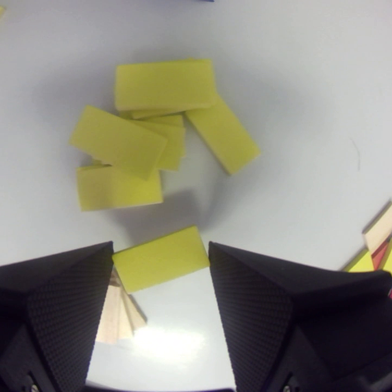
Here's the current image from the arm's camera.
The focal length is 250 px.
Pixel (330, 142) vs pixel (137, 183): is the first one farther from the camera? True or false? true
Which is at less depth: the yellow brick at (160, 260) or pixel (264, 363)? pixel (264, 363)
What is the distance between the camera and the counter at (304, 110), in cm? 13.6 centimeters
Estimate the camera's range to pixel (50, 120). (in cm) 12.2 centimeters
